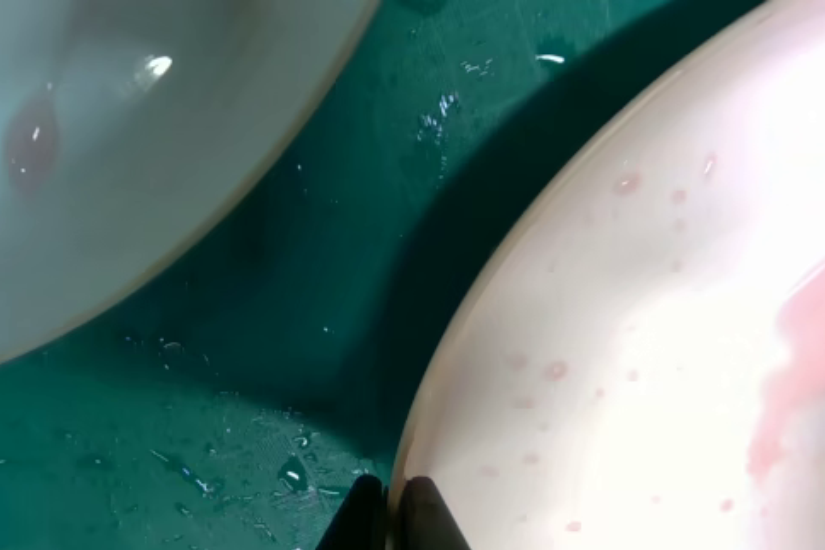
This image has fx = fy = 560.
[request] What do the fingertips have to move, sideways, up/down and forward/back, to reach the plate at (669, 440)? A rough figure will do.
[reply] Move the gripper 6 centimeters right, 0 centimeters up and 2 centimeters forward.
